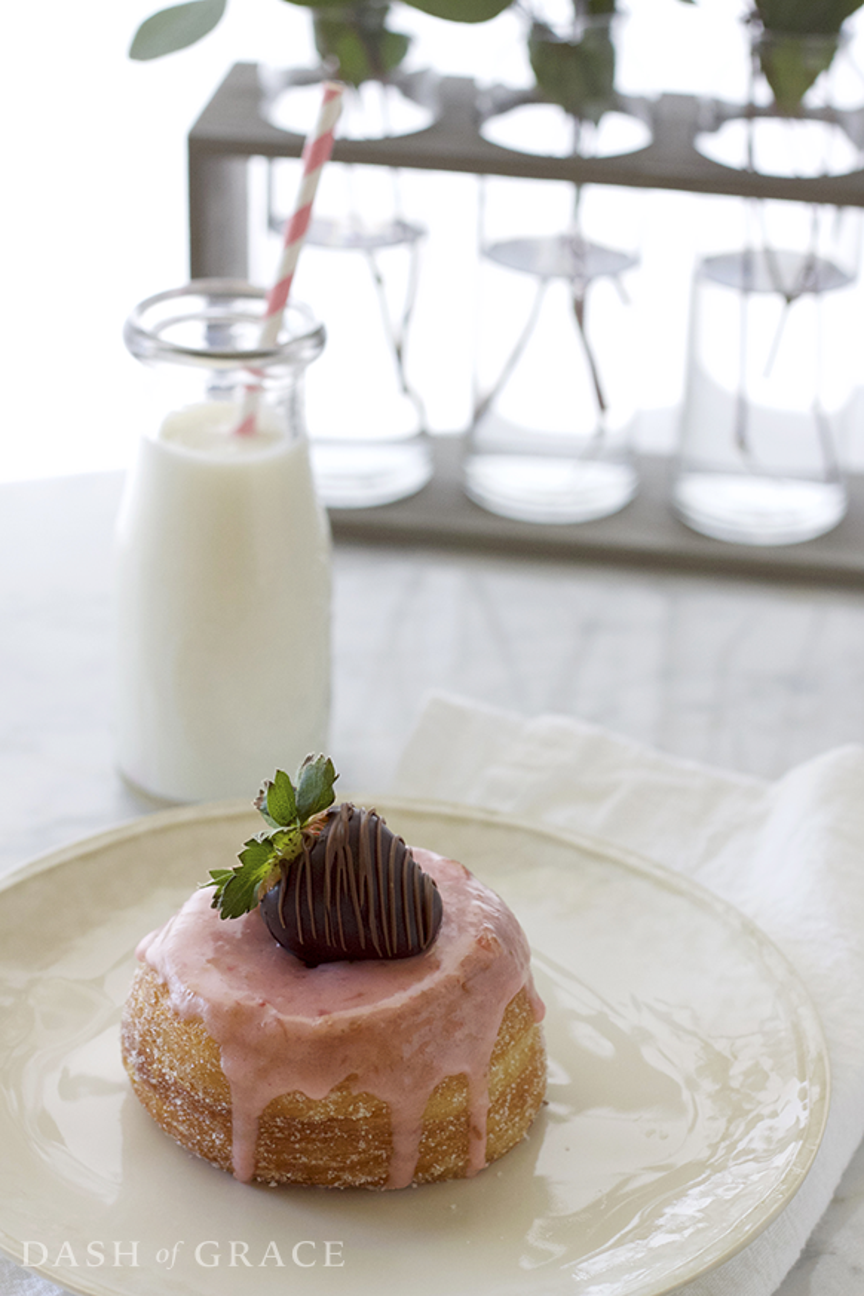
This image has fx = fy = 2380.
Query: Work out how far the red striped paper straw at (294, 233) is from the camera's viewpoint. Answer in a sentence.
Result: The estimated depth of the red striped paper straw at (294, 233) from the camera is 60.9 cm.
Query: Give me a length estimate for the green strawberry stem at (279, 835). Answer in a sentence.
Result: Based on the photo, the length of the green strawberry stem at (279, 835) is estimated at 4.1 cm.
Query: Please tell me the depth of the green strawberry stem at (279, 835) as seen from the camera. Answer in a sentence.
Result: In camera coordinates, the green strawberry stem at (279, 835) has a depth of 50.7 cm.
